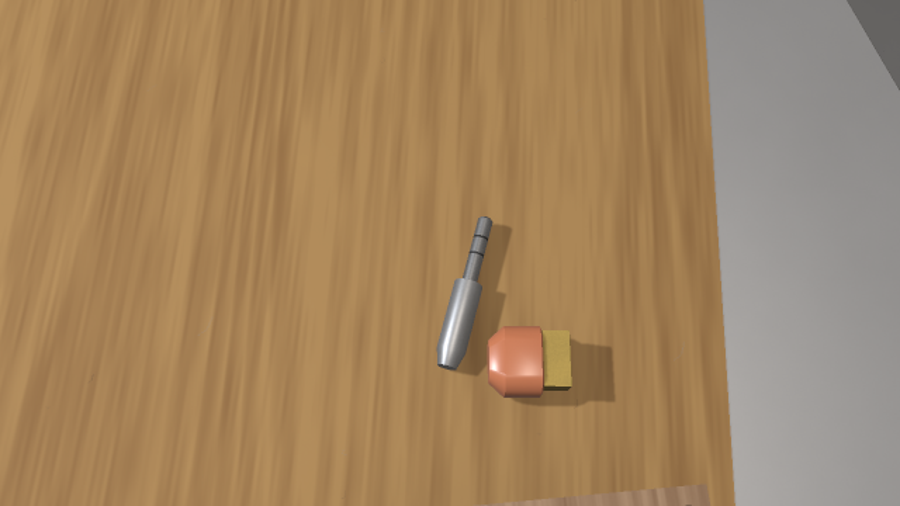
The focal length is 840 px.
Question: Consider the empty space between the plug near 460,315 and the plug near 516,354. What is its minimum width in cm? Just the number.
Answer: 0.7

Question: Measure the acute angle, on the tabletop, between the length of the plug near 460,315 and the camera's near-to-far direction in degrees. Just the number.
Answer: 12

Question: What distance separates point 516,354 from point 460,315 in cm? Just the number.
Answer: 2.8

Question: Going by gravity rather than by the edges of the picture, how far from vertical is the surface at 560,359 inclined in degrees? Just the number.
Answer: 90

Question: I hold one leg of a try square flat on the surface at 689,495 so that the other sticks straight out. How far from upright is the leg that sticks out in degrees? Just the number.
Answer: 0

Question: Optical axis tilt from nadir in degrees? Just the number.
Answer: 20

